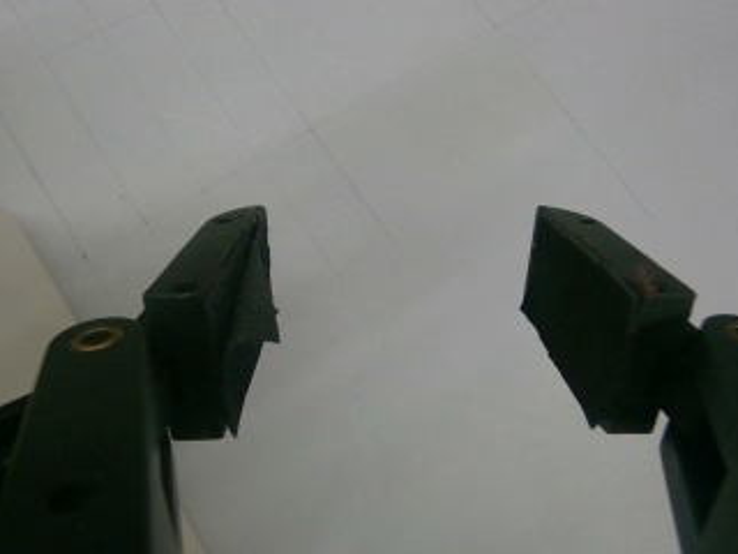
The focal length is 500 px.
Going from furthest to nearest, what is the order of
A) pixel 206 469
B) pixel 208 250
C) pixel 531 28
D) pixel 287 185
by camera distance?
pixel 531 28 → pixel 287 185 → pixel 206 469 → pixel 208 250

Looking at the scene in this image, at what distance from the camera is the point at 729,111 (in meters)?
0.274

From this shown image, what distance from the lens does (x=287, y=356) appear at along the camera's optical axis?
0.733 ft

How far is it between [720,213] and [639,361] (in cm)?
23.3

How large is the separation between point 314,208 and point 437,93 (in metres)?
0.091

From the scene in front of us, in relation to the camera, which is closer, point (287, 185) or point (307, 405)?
point (307, 405)

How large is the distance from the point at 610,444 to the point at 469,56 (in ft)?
0.680

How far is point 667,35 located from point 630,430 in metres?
0.288

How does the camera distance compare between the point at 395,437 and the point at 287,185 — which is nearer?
the point at 395,437

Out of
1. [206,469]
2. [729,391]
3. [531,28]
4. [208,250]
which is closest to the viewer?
[729,391]

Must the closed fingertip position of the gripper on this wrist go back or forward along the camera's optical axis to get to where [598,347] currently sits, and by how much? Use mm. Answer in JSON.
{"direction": "back", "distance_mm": 22}

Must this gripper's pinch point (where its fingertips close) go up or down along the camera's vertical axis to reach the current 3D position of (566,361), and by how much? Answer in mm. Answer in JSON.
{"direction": "down", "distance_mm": 21}

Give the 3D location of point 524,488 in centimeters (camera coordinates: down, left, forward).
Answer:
(9.3, -6.8, 21.8)

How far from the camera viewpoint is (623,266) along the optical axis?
84mm

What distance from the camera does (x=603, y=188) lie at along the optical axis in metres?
0.256

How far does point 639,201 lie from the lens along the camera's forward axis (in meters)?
0.256

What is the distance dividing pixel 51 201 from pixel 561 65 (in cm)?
26.7

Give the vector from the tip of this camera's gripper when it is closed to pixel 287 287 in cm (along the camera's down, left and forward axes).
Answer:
(0.9, 4.4, 12.3)

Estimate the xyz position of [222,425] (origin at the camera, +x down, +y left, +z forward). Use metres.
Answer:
(0.025, 0.024, 0.084)

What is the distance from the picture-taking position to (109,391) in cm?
6.4

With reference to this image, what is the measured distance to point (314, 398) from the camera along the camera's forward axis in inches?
8.65

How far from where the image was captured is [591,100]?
0.268m

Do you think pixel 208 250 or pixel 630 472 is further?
pixel 630 472

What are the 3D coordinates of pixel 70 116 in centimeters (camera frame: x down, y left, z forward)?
(-7.7, 14.4, 24.2)

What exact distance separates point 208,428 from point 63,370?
2.5 centimetres

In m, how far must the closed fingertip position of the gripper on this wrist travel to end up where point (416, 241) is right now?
0.135

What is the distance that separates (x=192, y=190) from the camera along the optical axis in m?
0.238
